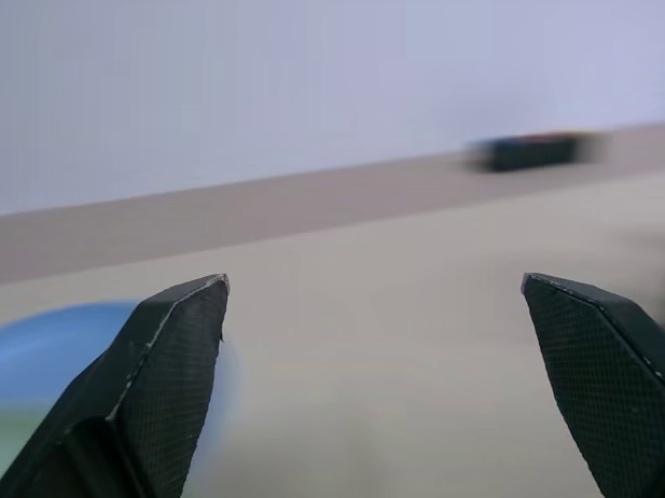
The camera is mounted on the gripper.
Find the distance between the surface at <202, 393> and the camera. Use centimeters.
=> 8.2
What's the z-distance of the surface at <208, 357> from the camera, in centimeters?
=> 8.7
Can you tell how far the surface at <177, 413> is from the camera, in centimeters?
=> 7.1
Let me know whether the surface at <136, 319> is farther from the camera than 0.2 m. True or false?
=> False
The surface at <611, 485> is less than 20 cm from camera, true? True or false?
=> True
